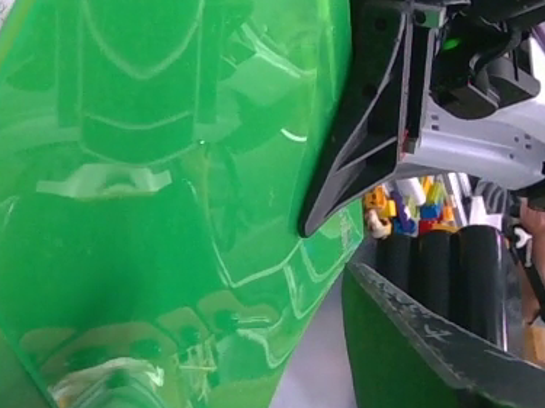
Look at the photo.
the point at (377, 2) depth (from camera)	308 millimeters
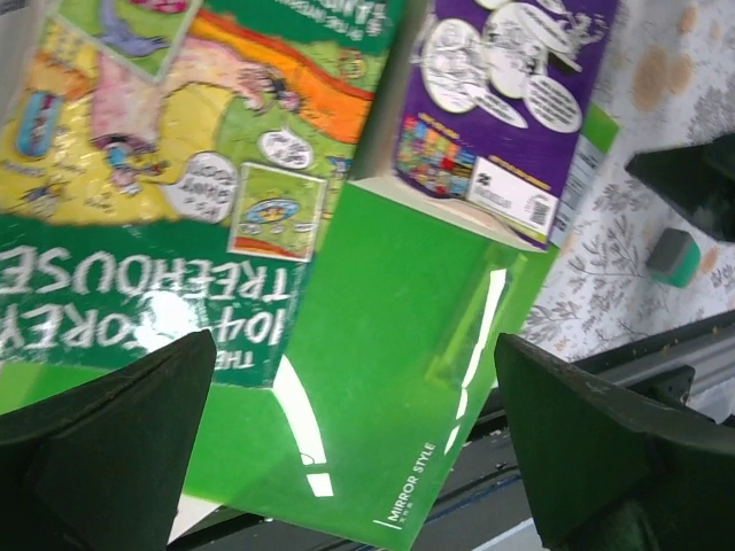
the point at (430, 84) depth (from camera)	233 millimeters
